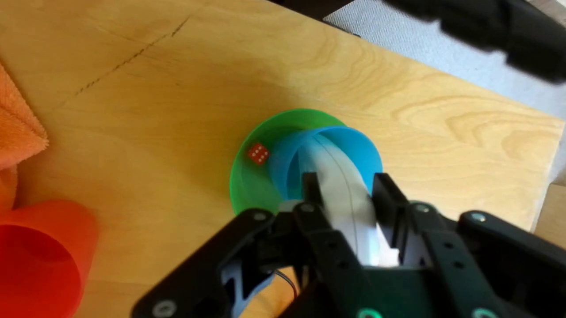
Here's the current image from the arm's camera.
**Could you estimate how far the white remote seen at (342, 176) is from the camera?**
~16.9 centimetres

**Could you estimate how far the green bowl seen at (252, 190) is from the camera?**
~29.8 centimetres

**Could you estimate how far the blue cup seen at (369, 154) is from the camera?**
~23.9 centimetres

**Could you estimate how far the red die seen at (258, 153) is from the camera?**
~27.9 centimetres

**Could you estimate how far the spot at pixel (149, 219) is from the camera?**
~27.8 centimetres

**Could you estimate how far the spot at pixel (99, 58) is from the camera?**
~24.7 centimetres

